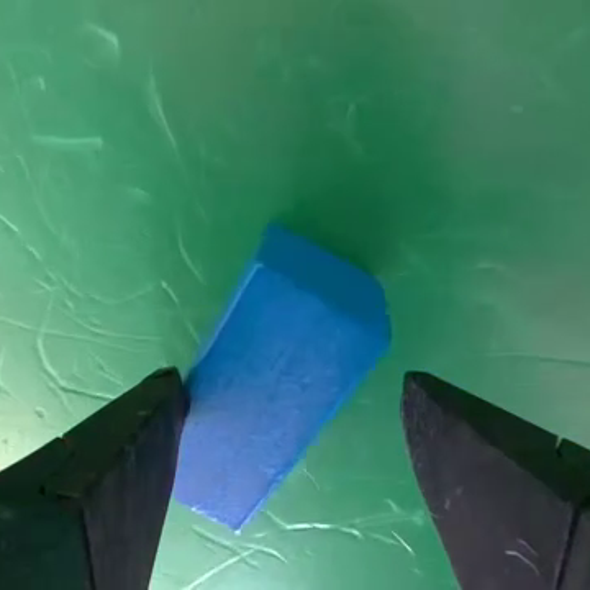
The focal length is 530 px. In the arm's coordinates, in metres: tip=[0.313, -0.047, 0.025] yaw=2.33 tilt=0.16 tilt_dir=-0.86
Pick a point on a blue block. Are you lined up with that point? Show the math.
Blue block: at (281, 369)
Going straight down, the gripper lands at: (294, 391)
Gap right in the picture ≈ -0.002 m
Gap up in the picture ≈ 0.009 m
Picture right, in the arm's axes = (cos(yaw), sin(yaw)) = (cos(2.33), sin(2.33)) = (-0.688, 0.725)
Picture up, in the arm's axes = (-sin(yaw), cos(yaw)) = (-0.725, -0.688)
Move = gap right × picture right + gap up × picture up = -0.002 × (-0.688, 0.725) + 0.009 × (-0.725, -0.688) = (-0.005, -0.008) m
Goal = tip + move = (0.313, -0.047) + (-0.005, -0.008) = (0.308, -0.055) m
Length of the move = √((-0.005)² + (-0.008)²) = 0.009 m
Lined up (within 0.02 m)? 0.009 < 0.02, so yes
